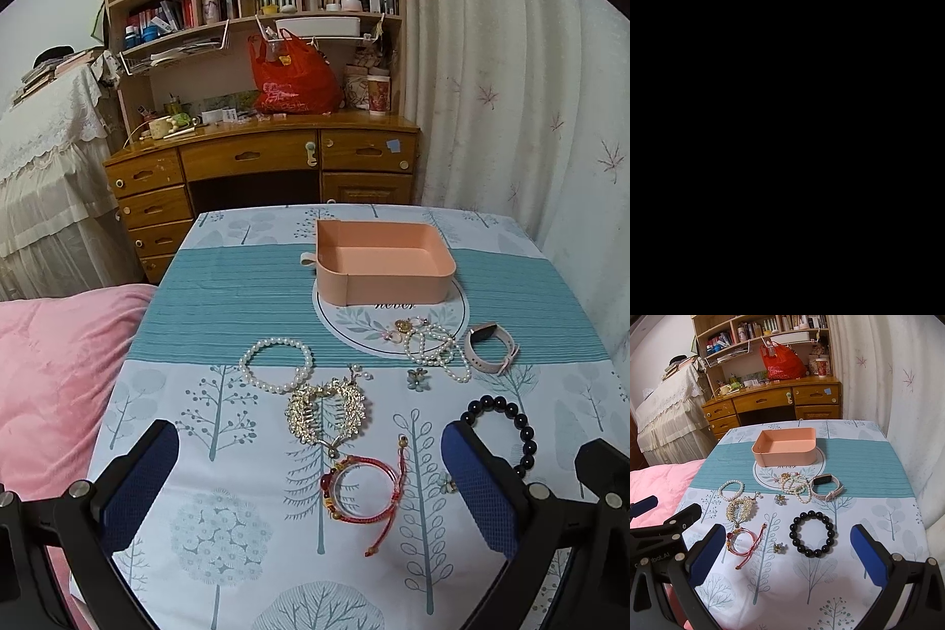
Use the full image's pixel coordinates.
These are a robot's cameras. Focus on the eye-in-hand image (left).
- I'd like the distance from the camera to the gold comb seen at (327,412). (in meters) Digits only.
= 0.282
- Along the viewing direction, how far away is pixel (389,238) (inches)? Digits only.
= 17.8
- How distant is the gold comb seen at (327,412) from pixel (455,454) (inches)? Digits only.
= 7.7
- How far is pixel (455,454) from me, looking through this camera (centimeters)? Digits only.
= 9.5
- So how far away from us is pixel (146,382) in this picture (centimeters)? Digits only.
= 30.9
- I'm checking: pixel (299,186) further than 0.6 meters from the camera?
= yes
